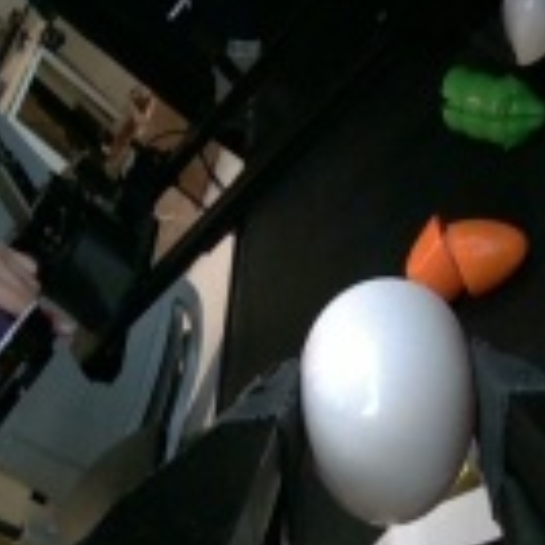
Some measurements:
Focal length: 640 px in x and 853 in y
[request] distance camera point (376, 441)
Tell me briefly.
[reply] Approximately 12 cm.
[request] Need to know the nearer one: point (209, 54) or point (412, 75). Tell me briefly.
[reply] Point (412, 75), by the look of it.
[request] Is point (91, 408) in front of point (213, 534), as seen from the camera?
[reply] No.
[request] 120 cm: is point (229, 79) farther than that from the camera?
[reply] No.
[request] Tell me if point (429, 229) is beyond 20 cm from the camera.
[reply] Yes.
[request] Calculate the distance from point (229, 79) to point (429, 229). Tell me briefly.
[reply] Just about 41 cm.
